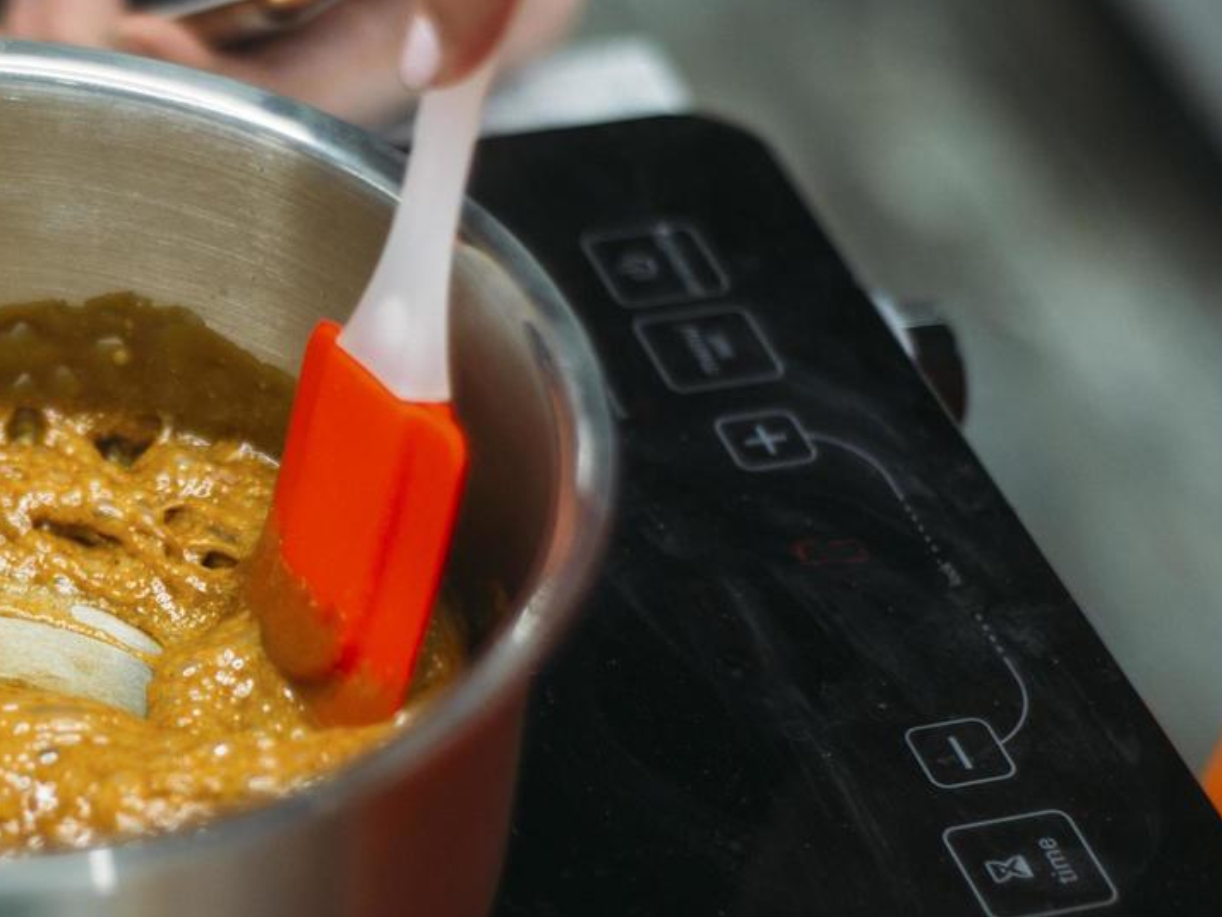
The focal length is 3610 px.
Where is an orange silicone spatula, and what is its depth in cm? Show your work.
Pixel: (374, 453)
Opposite edges: (324, 719), (480, 65)
Size in the image = √((480 - 324)² + (719 - 65)²) = 672 px
Physical size ≈ 9.4 cm
Distance = focal length · physical size / size in the image = 3610 · 9.4 / 672 = 50.5 cm
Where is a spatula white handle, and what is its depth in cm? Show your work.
Pixel: (422, 251)
Opposite edges: (395, 395), (484, 60)
Size in the image = √((484 - 395)² + (395 - 60)²) = 347 px
Physical size ≈ 4.7 cm
Distance = focal length · physical size / size in the image = 3610 · 4.7 / 347 = 48.9 cm
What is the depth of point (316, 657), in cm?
51.7
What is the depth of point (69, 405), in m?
0.578
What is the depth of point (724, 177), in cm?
62.1
